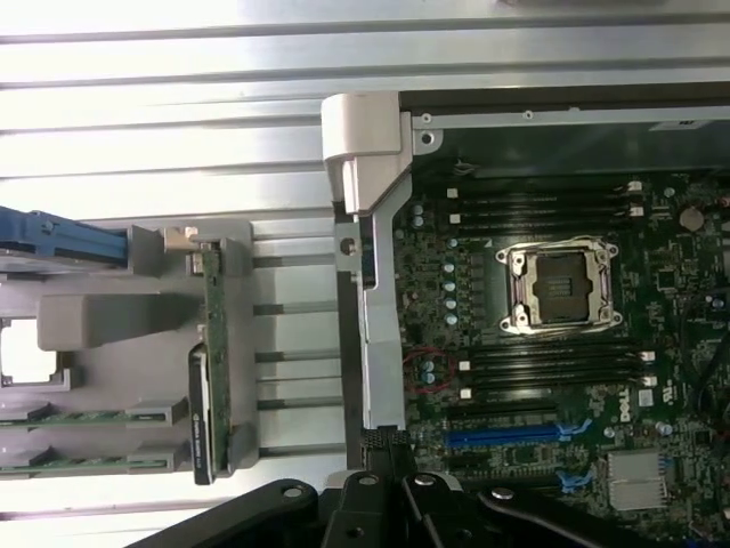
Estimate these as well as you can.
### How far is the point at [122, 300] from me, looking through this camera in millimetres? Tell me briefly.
Maybe 277 millimeters.

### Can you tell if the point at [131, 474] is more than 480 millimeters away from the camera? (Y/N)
N

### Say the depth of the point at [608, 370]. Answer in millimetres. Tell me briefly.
Depth: 362 millimeters.

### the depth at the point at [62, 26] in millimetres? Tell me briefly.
380 millimeters or so.

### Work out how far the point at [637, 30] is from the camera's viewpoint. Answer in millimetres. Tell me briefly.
That's 394 millimeters.

